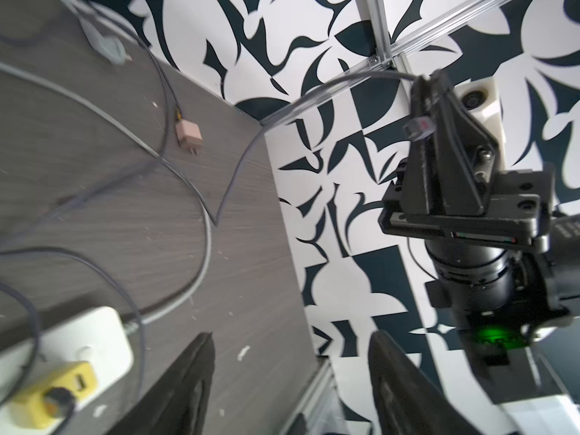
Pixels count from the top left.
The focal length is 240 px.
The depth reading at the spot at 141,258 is 0.342 meters.
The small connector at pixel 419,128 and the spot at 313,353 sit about 0.709 meters from each other.
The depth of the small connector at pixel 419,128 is 0.138 meters.
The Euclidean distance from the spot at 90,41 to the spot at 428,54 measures 0.748 meters.
